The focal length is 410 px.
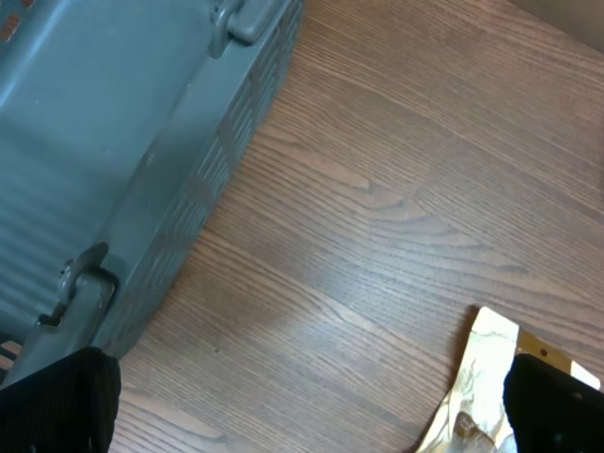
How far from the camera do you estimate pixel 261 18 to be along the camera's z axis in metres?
0.230

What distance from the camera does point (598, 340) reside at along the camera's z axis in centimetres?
41.4

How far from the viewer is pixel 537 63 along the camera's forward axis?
439mm

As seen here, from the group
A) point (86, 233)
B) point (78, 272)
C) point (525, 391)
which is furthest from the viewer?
point (86, 233)

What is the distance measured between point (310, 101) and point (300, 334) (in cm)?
23.6

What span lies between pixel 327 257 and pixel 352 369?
11.3 centimetres

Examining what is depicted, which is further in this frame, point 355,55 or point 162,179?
point 355,55

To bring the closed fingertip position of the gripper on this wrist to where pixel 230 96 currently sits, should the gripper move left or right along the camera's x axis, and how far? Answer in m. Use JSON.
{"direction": "left", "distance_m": 0.041}

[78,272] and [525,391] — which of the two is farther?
[78,272]

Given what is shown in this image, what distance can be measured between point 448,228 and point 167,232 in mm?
285

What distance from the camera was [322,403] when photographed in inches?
15.61

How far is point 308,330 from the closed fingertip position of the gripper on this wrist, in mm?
314

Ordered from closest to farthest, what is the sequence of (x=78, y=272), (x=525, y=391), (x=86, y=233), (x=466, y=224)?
(x=525, y=391)
(x=78, y=272)
(x=86, y=233)
(x=466, y=224)

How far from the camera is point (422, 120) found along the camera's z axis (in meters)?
0.427

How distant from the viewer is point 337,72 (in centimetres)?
42.7

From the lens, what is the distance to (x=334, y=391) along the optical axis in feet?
1.305

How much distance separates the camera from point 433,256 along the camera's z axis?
414mm

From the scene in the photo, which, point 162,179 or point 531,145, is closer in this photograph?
point 162,179

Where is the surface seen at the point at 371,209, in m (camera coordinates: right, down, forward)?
(0.071, -0.017, 0.415)

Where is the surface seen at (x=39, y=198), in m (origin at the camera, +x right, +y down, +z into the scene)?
(-0.251, -0.027, 0.392)

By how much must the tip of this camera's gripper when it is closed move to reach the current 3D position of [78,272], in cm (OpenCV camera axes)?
(-11.3, -1.1, 11.0)

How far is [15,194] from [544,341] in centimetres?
54.3

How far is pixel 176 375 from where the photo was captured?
392mm

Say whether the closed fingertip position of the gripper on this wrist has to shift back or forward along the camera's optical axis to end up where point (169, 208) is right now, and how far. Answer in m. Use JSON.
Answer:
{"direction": "forward", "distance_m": 0.126}

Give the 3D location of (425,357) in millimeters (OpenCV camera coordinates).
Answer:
(124, 131, 404)
